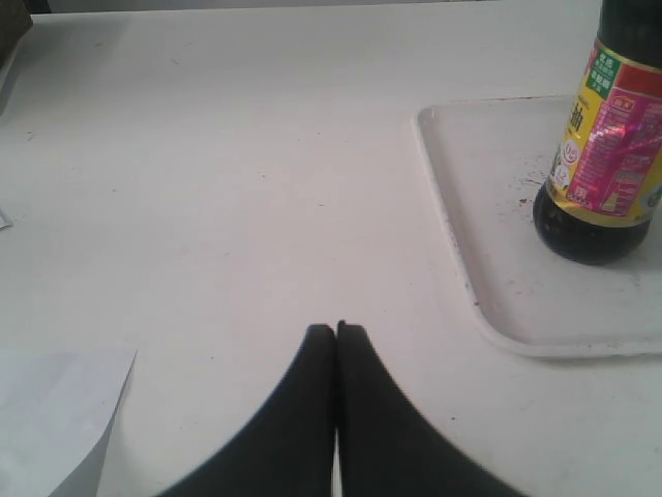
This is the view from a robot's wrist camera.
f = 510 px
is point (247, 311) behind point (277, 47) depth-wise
no
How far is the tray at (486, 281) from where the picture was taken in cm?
31.1 cm
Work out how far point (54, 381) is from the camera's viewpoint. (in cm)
26.6 cm
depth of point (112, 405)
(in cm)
25.6 cm
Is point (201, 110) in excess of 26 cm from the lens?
yes
